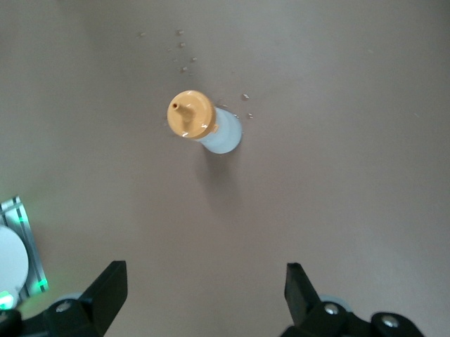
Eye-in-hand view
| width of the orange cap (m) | 0.054 |
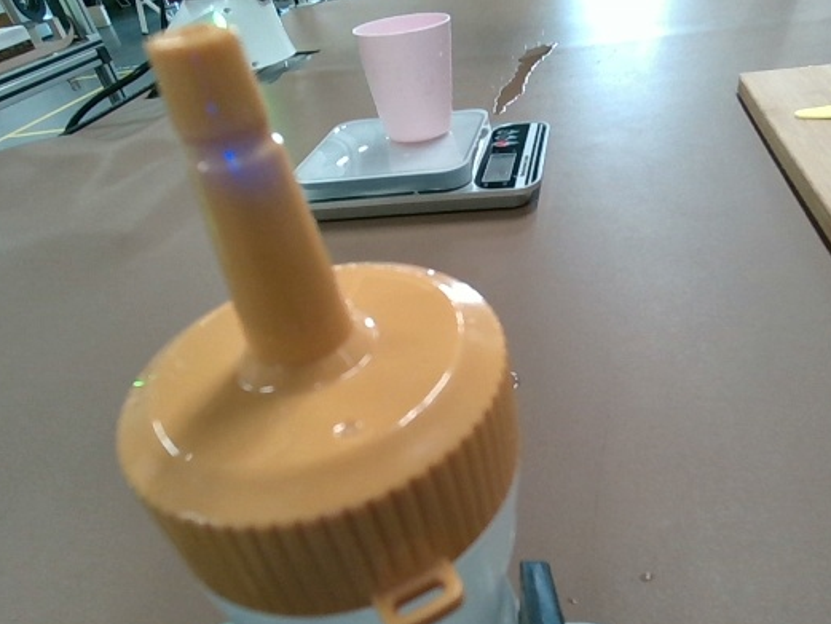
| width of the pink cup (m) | 0.064 |
